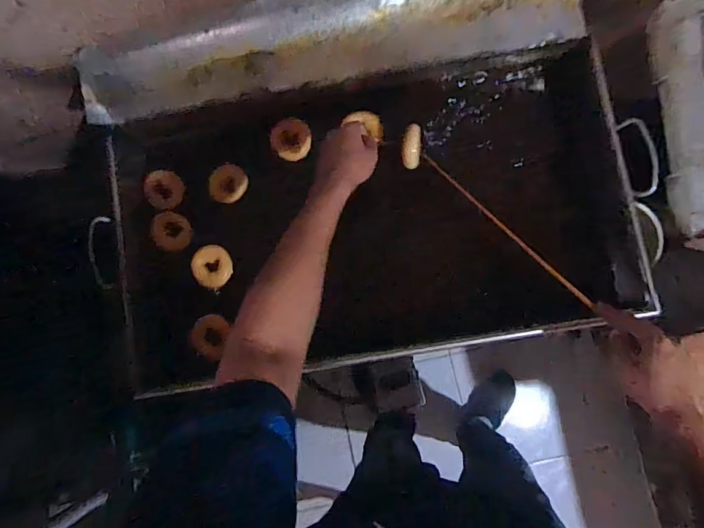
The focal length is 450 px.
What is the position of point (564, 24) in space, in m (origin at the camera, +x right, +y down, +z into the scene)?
(0.351, -0.395, 0.737)

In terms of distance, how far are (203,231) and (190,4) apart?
38.8cm

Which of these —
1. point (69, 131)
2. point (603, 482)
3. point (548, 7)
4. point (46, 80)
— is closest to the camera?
point (548, 7)

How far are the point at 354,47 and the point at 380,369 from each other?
0.62 metres

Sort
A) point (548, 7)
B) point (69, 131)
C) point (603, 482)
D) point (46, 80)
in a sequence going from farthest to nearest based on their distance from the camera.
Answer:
point (603, 482)
point (69, 131)
point (46, 80)
point (548, 7)

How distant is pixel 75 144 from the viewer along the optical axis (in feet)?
3.13

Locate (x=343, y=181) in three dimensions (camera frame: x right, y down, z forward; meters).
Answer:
(-0.011, -0.112, 0.605)

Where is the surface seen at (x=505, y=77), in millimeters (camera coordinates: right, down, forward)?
(272, -332, 795)

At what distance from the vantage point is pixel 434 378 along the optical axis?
155.1cm

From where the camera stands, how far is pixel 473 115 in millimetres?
834

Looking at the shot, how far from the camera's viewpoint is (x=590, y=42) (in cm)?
73.0

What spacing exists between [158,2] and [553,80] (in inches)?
25.53

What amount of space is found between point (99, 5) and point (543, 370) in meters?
1.57

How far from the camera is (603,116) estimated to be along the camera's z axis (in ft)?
2.43

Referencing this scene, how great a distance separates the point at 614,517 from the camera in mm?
1493

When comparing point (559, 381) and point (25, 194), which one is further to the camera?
point (559, 381)

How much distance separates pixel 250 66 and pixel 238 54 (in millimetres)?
27

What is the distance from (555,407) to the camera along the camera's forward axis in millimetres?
1557

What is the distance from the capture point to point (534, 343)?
62.13 inches

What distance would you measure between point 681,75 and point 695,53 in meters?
0.04

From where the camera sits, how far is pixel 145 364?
2.602 ft

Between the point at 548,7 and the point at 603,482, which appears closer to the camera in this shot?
the point at 548,7

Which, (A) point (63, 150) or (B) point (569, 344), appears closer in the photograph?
(A) point (63, 150)
